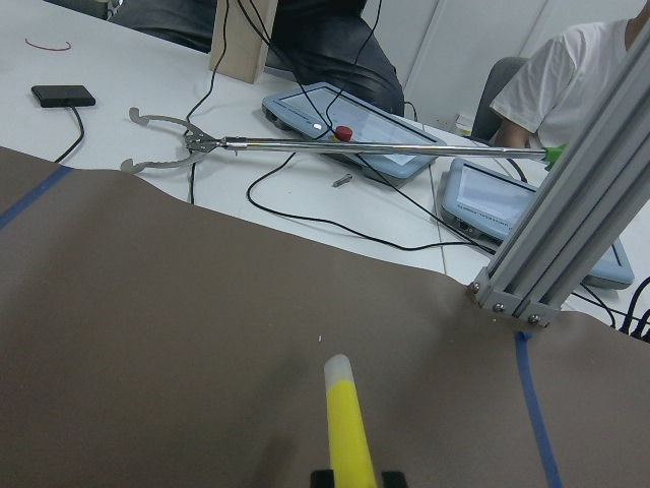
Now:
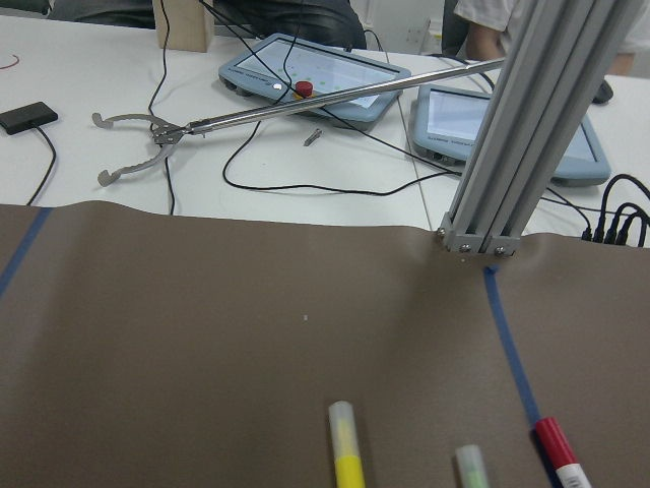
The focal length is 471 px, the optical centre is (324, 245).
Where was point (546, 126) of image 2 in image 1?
[616, 189]
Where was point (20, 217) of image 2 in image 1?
[38, 169]
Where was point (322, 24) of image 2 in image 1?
[367, 86]
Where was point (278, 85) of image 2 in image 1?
[318, 126]
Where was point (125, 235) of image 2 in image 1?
[143, 212]
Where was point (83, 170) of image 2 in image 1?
[108, 155]
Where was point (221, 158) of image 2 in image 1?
[248, 177]
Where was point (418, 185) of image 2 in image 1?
[441, 249]
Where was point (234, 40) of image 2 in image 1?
[281, 80]
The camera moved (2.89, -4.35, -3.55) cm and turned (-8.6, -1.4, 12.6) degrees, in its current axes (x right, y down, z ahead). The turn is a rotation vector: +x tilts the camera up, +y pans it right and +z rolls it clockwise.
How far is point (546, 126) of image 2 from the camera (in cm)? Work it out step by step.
In image 1: (616, 189)
Lens distortion: small
Without the rotation = (616, 189) rotated by (8.6, 1.4, -12.6) degrees = (616, 46)
Shift in y = 46 - 126 = -80 px
Pixels from centre = 46 - 245 = -199 px
Depth = (focal length * move down - pixels from centre * move ahead) / shift = (471 * (-4.35) - (-199) * (-3.55)) / (-80) = (-2048.85 - 706.45) / (-80) = -2755.3 / (-80) = 34.4 cm
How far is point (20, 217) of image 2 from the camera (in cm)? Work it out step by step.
In image 1: (38, 169)
Lens distortion: small
Without the rotation = (38, 169) rotated by (8.6, 1.4, -12.6) degrees = (29, 161)
Shift in y = 161 - 217 = -56 px
Pixels from centre = 161 - 245 = -84 px
Depth = (focal length * move down - pixels from centre * move ahead) / shift = (471 * (-4.35) - (-84) * (-3.55)) / (-56) = (-2048.85 - 298.2) / (-56) = -2347.05 / (-56) = 41.9 cm
